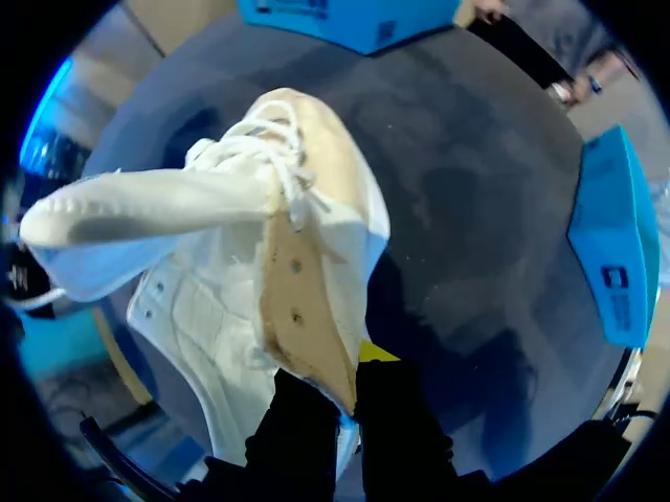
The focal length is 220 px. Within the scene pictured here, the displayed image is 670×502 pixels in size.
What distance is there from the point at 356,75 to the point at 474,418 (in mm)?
491

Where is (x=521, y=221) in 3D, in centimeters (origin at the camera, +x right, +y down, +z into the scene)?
(21.7, -4.6, 21.3)

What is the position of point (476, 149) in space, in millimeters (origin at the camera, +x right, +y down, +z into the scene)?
(159, -135, 217)

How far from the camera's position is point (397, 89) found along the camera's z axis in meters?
0.22

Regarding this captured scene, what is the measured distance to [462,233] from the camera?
212 millimetres

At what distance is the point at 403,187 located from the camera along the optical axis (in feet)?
0.70

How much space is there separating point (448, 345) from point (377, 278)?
0.11 meters

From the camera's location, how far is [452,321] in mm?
208

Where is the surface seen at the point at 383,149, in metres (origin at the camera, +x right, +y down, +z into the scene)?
(0.037, -0.118, 0.217)

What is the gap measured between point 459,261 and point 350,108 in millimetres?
216

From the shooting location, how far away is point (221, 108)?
222 mm

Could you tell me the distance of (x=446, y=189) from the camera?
0.21m

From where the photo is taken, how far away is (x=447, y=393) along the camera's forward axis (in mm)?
204

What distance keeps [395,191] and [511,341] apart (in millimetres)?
232

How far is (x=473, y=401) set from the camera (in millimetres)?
203

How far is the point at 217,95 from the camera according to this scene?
22.4cm

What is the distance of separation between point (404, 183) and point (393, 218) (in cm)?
4.0

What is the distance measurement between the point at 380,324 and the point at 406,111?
24.8 cm
